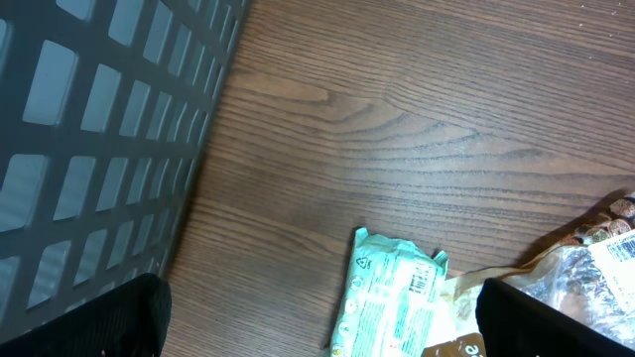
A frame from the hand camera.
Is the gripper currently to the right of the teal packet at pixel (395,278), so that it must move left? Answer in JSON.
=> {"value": false}
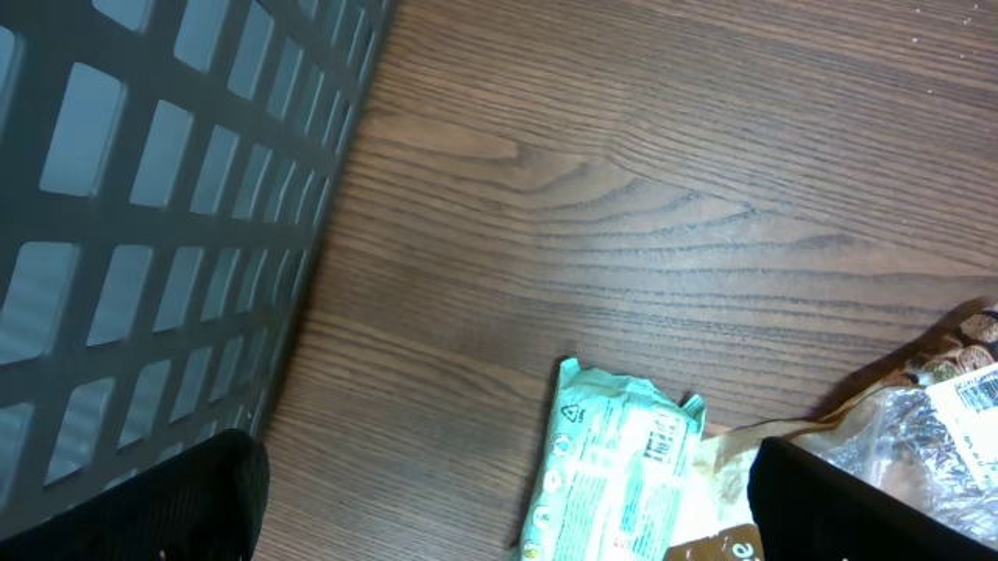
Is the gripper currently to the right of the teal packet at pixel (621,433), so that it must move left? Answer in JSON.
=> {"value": false}
